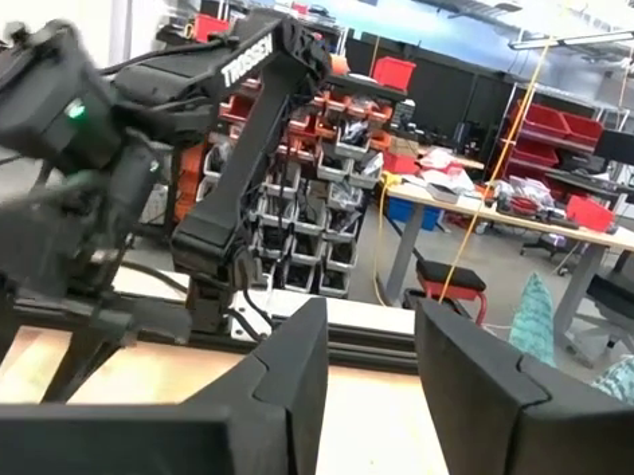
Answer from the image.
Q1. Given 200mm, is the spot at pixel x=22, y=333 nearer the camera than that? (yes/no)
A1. No.

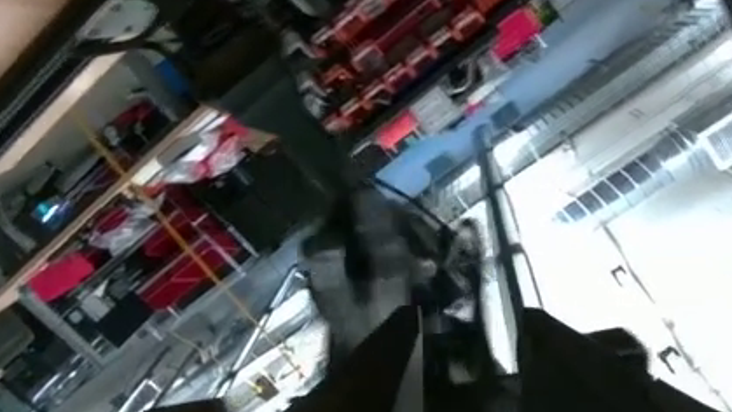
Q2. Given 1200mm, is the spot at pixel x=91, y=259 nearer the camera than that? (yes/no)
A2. No.

